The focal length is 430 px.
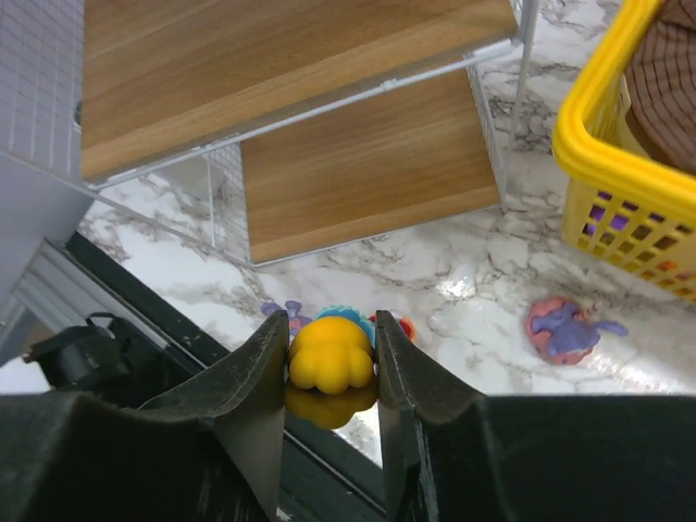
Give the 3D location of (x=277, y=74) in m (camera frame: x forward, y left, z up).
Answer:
(0.259, 0.045, 0.115)

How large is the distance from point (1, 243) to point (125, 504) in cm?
71.1

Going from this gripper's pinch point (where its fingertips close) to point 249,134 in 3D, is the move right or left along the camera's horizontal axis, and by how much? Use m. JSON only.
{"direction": "left", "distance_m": 0.058}

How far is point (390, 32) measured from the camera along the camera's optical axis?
0.793ft

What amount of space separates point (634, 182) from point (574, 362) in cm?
24.0

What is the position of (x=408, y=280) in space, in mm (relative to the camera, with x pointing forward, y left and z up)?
(464, -62, -18)

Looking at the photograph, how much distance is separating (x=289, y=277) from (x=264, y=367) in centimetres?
41.5

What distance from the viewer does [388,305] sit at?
0.465 m

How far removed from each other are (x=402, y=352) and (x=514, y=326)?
0.353 m

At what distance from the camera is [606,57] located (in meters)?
0.215

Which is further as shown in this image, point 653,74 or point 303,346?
point 653,74

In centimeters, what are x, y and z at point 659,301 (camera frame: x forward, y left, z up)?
(39.2, -28.7, -3.6)

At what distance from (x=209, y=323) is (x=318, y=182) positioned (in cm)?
21.8

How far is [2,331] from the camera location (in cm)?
61.1

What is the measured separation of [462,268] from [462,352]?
0.088 metres

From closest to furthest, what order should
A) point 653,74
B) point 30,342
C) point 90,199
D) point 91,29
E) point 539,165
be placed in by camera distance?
point 653,74, point 91,29, point 539,165, point 30,342, point 90,199

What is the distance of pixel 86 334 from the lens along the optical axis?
16.67 inches

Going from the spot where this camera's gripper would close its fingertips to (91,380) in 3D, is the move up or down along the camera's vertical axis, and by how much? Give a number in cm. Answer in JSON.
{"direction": "down", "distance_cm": 9.0}

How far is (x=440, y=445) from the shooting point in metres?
0.032

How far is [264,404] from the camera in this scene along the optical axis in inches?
2.81

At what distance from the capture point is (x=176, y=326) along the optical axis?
1.780ft

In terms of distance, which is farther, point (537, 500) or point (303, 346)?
point (303, 346)

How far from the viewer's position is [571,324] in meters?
0.367

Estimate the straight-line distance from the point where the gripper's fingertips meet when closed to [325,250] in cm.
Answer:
35.3

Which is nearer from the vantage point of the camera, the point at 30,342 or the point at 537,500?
the point at 537,500

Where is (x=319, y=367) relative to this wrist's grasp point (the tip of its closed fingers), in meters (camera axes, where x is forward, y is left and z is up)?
(-0.055, 0.001, -0.003)

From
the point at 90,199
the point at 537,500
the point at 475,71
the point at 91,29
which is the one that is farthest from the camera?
the point at 90,199
